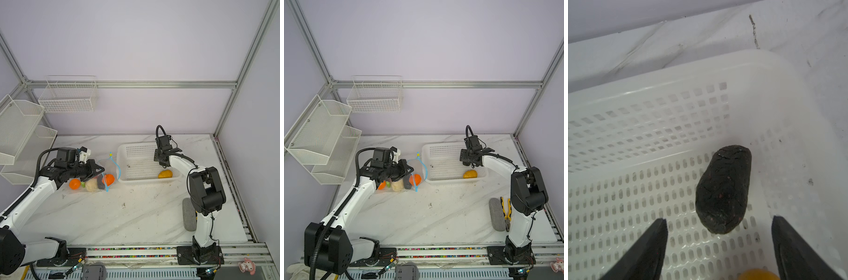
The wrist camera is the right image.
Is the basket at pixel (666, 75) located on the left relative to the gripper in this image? yes
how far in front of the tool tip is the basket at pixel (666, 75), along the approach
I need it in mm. 64 millimeters
